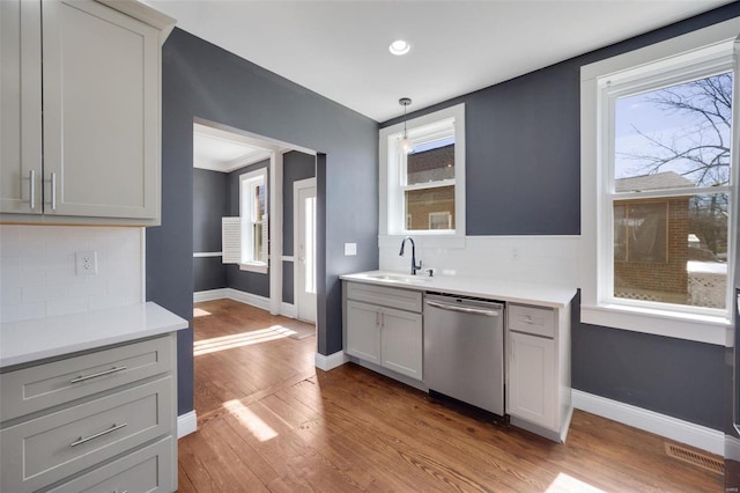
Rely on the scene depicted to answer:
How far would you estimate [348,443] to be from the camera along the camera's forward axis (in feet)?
6.37

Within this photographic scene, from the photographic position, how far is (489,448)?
1896mm

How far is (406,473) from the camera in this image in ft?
5.57

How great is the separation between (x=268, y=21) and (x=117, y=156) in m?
1.27

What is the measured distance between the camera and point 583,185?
2.31 meters

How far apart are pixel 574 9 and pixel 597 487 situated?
109 inches

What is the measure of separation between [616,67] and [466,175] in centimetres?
129

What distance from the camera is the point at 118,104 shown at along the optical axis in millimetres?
1509

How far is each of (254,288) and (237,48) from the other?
4.40 metres

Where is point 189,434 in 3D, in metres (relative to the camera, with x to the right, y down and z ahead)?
(-1.23, 1.28, 2.04)

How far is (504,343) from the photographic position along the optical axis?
2.06 m

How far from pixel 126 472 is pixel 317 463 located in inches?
36.6

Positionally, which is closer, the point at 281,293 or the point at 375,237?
the point at 375,237

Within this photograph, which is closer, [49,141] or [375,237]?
[49,141]

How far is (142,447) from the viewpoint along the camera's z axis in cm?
141

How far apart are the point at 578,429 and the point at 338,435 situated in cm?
166

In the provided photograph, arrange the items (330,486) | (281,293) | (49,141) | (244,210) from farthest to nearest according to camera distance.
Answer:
1. (244,210)
2. (281,293)
3. (330,486)
4. (49,141)

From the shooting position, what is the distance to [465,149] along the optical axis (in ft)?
9.73

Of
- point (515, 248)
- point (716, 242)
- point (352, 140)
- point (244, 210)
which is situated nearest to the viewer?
point (716, 242)

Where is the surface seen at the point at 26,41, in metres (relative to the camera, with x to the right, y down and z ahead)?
(-1.47, -0.87, 1.28)

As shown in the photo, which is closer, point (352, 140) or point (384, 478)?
point (384, 478)

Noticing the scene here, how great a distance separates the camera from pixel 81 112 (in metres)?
1.41

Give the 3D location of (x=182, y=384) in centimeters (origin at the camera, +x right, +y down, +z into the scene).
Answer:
(-127, 94, 204)
